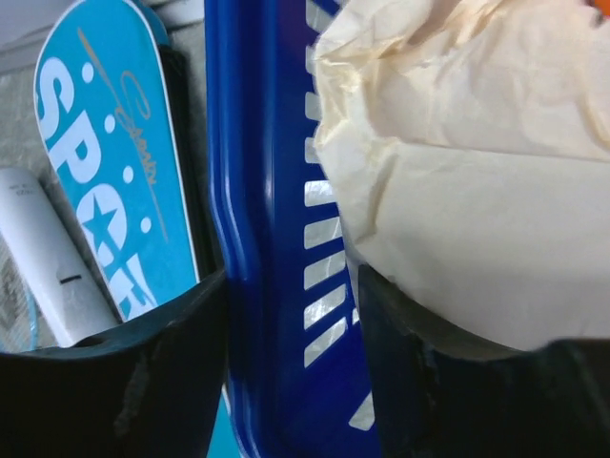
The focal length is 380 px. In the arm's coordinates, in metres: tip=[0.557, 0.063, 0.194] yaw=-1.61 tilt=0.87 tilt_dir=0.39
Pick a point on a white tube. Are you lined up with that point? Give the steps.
White tube: pixel (72, 304)
Going straight down, the gripper lands at: (298, 273)
Gap right in the picture ≈ -0.382 m
Gap up in the picture ≈ -0.105 m
Picture right, in the arm's axes = (cos(yaw), sin(yaw)) = (cos(-1.61), sin(-1.61)) = (-0.039, -0.999)
Picture up, in the arm's axes = (-sin(yaw), cos(yaw)) = (0.999, -0.039)
Move = gap right × picture right + gap up × picture up = -0.382 × (-0.039, -0.999) + (-0.105) × (0.999, -0.039) = (-0.090, 0.386) m
New position = tip + move = (0.557, 0.063) + (-0.090, 0.386) = (0.467, 0.449) m
Length of the move = √((-0.090)² + 0.386²) = 0.396 m
Lined up (within 0.02 m)? 0.396 ≥ 0.02, so no
